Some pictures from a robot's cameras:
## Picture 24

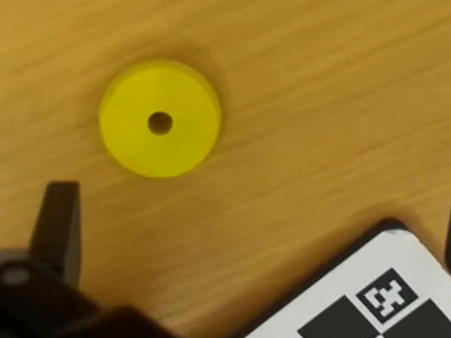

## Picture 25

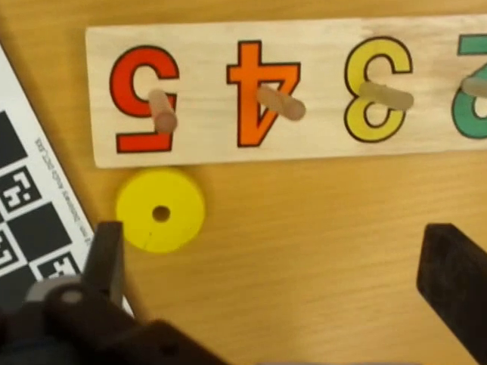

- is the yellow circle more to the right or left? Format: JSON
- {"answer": "left"}
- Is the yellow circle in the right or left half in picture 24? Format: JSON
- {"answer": "left"}
